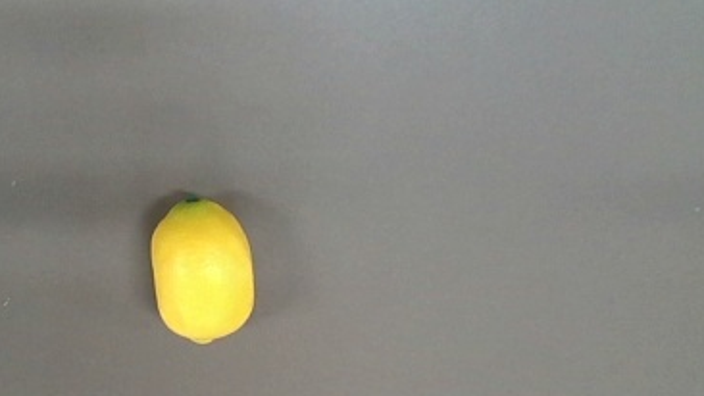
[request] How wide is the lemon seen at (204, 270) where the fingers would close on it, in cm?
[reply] Just about 6.1 centimetres.
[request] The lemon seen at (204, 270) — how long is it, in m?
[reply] It's 0.088 metres long.
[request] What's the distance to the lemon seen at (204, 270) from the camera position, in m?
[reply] 0.431 metres.
